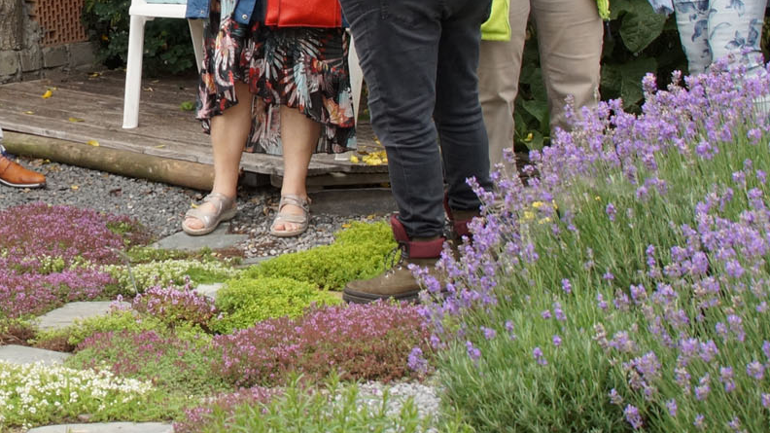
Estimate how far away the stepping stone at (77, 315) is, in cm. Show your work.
Endpoints: (34, 326), (122, 299)
True span ≈ 28.7 cm
Span in pixels = √((122 − 34)² + (326 − 299)²) = 92 px
Focal length ≈ 1540 px
Distance from the camera = focal length × true span / span in pixels = 1540 × 28.7 / 92 = 480.4 cm
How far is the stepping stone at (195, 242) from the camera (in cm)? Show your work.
Endpoints: (155, 242), (247, 240)
True span ≈ 35.7 cm
Span in pixels = √((247 − 155)² + (242 − 240)²) = 92 px
Distance from the camera = focal length × true span / span in pixels = 1540 × 35.7 / 92 = 597.6 cm
